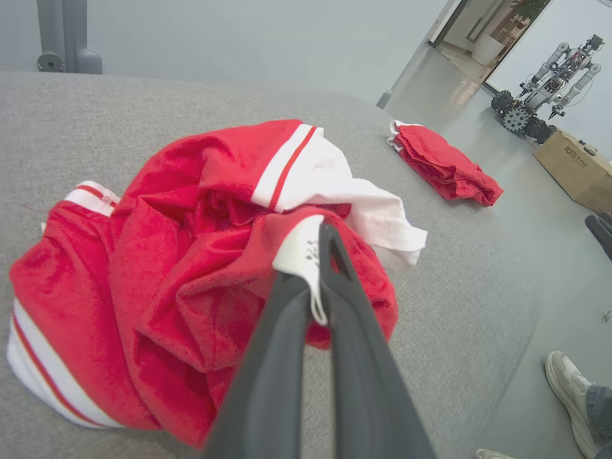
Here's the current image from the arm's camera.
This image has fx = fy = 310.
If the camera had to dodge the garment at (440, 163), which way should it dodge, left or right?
left
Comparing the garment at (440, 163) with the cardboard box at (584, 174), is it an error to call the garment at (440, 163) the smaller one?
no
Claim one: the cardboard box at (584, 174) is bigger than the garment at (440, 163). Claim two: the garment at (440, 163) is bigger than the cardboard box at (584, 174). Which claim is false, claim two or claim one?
claim two
